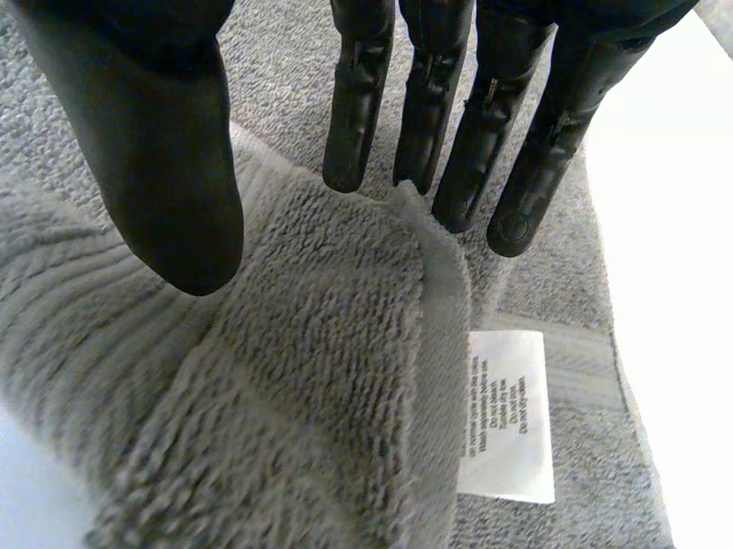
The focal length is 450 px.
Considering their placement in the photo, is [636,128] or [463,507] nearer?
[463,507]

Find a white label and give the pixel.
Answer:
[505,413]

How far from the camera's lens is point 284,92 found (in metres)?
0.206

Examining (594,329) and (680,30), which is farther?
(680,30)

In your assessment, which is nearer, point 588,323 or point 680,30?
point 588,323

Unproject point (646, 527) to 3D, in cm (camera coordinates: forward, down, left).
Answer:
(16.8, 9.7, -10.7)

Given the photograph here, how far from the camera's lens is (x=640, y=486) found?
173 millimetres

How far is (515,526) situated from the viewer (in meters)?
0.149

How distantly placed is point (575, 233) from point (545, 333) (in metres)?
0.062

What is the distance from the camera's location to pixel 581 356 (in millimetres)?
191

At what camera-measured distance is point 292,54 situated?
21.6cm

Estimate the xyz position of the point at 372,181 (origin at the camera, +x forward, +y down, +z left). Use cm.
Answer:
(19.9, -3.9, -0.5)

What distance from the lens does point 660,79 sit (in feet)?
1.284

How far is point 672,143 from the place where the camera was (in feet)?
1.174

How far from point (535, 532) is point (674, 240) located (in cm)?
25.1

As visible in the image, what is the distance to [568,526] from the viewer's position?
6.11 inches

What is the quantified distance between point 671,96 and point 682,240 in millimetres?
156

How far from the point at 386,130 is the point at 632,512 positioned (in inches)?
7.36
